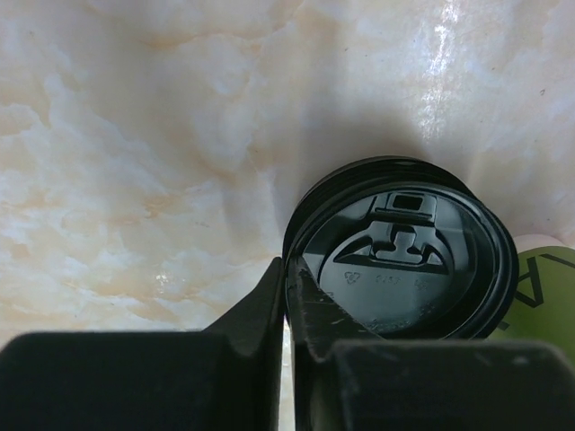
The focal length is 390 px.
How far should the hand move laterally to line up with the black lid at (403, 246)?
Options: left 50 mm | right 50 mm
right 50 mm
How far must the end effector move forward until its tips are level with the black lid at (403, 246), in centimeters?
1.6 cm
